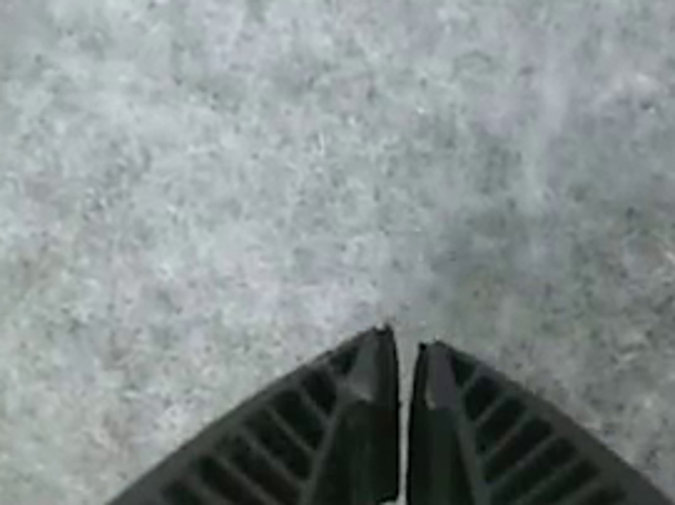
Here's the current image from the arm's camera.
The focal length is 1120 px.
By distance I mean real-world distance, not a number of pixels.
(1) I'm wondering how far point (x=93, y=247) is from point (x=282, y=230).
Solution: Approx. 26 mm.
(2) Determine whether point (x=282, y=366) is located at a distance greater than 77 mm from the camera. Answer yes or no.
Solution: Yes.
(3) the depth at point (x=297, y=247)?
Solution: Approx. 153 mm.
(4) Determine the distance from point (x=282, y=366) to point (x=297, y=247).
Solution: Approx. 16 mm.
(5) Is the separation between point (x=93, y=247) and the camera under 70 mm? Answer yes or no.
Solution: No.
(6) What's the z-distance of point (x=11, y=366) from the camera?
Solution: Approx. 160 mm.
